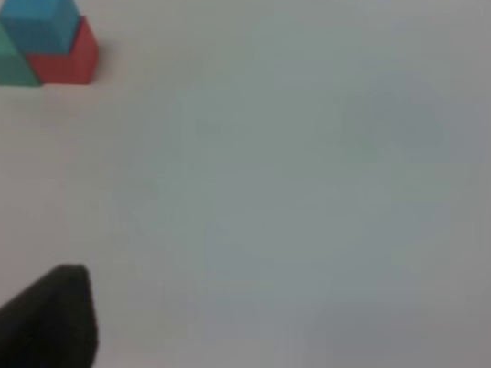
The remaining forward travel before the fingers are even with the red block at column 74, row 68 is 34.9 centimetres.
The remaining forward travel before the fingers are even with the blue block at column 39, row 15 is 32.9 centimetres.
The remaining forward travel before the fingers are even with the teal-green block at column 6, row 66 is 34.8 centimetres.
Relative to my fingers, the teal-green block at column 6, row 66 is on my left.
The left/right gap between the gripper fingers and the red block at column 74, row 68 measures 15.5 centimetres to the left.
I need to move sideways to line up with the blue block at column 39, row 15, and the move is 16.8 centimetres to the left.
